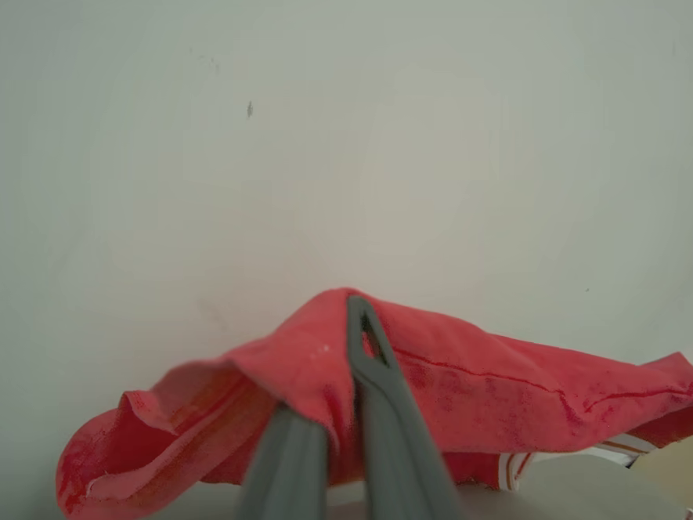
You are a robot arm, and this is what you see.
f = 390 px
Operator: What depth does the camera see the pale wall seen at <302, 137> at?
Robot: Approximately 248mm.
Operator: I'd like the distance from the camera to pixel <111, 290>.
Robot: Approximately 226mm.
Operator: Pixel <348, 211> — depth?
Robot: Approximately 286mm.
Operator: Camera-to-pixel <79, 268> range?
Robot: Approximately 213mm.
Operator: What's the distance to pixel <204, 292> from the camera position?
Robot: Approximately 257mm.
